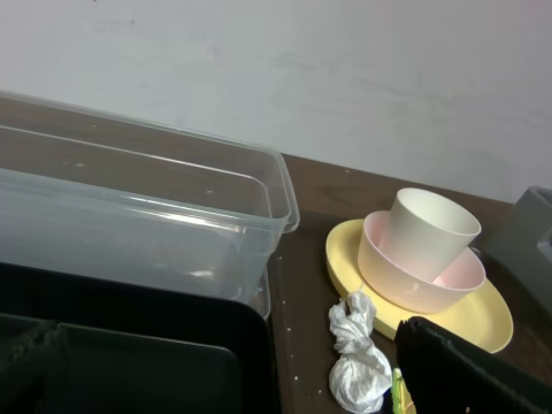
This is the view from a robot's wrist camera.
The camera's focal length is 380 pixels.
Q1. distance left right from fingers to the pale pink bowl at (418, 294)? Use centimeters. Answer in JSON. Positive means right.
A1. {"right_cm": 16.8}

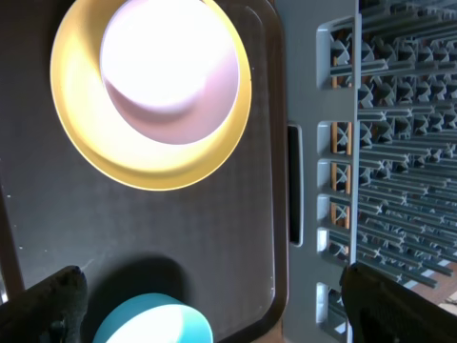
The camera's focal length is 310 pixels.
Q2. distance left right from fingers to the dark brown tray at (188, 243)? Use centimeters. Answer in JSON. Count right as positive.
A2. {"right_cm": -2.4}

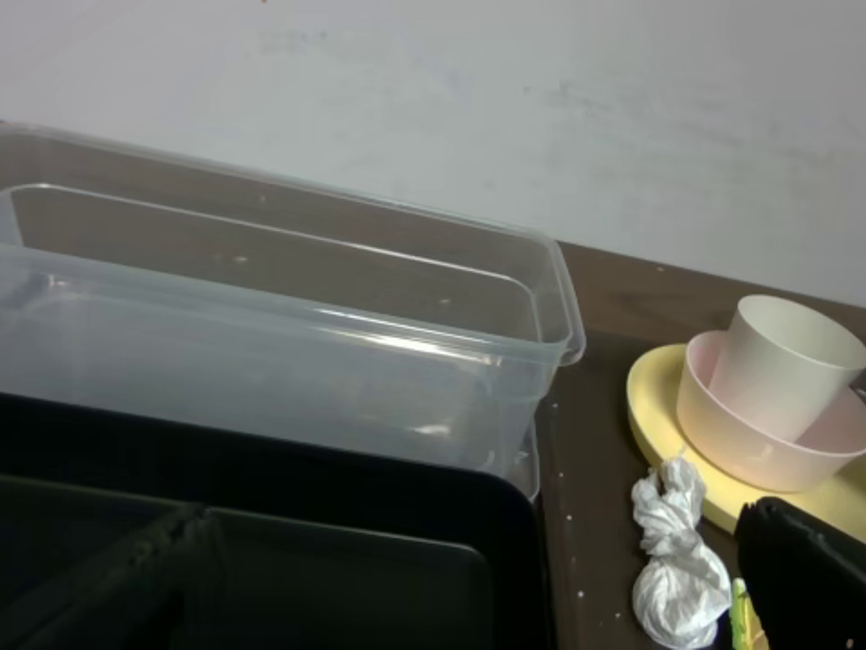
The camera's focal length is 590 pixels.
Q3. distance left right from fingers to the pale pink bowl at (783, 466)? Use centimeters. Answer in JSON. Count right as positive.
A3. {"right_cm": 17.6}

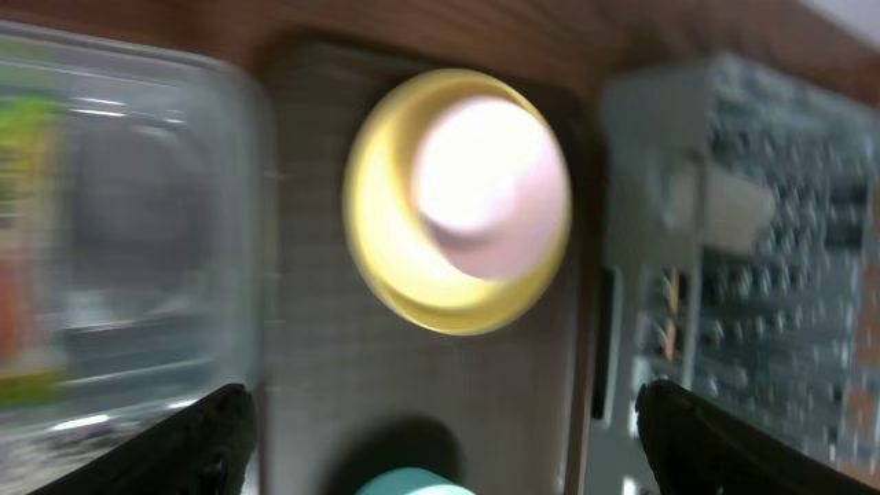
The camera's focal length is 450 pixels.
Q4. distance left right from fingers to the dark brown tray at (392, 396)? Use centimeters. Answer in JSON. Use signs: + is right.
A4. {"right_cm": -3.7}

